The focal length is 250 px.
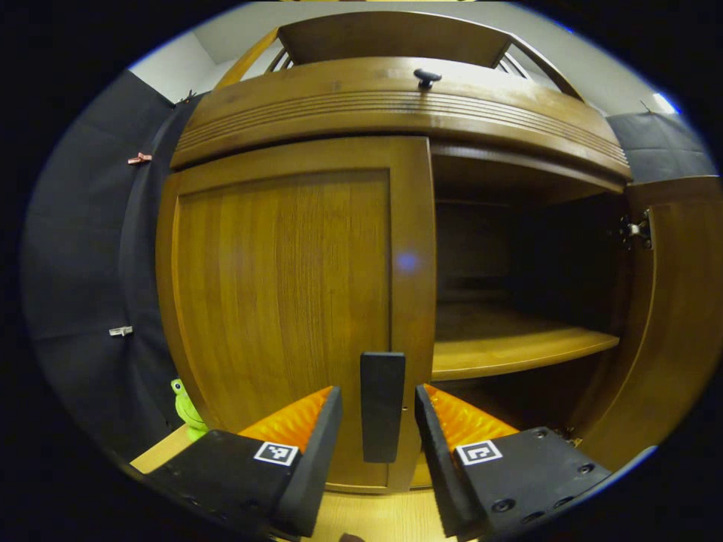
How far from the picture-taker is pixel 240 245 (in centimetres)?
19.0

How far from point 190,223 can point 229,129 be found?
0.391 feet

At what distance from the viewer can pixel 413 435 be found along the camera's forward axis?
185 mm

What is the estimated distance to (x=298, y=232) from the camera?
18.5 cm

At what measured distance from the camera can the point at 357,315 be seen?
18.6cm

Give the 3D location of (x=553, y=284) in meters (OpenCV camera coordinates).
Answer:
(0.333, 0.026, 0.323)

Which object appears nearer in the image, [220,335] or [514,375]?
[220,335]

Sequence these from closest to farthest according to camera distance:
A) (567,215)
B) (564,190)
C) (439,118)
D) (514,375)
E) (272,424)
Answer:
(272,424), (439,118), (564,190), (567,215), (514,375)

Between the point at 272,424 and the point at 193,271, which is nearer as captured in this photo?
the point at 272,424

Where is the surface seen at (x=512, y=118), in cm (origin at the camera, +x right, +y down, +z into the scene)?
(14.1, -16.9, 15.1)

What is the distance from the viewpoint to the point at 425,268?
178 millimetres

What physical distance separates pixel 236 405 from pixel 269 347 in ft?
0.37

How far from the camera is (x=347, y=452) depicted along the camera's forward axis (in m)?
0.20

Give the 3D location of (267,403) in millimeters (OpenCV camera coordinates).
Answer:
(-100, 155, 201)

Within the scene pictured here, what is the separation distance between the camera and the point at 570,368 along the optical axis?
0.24 meters

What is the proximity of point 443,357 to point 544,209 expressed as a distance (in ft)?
1.21

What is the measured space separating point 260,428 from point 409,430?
0.549ft

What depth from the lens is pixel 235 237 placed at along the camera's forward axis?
0.19 metres

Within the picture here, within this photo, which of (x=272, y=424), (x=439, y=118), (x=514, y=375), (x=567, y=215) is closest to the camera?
(x=272, y=424)

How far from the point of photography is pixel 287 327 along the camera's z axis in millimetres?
191

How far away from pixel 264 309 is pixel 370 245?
108 millimetres

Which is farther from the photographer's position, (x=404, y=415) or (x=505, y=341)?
(x=505, y=341)

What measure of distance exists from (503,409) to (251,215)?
59.7 centimetres
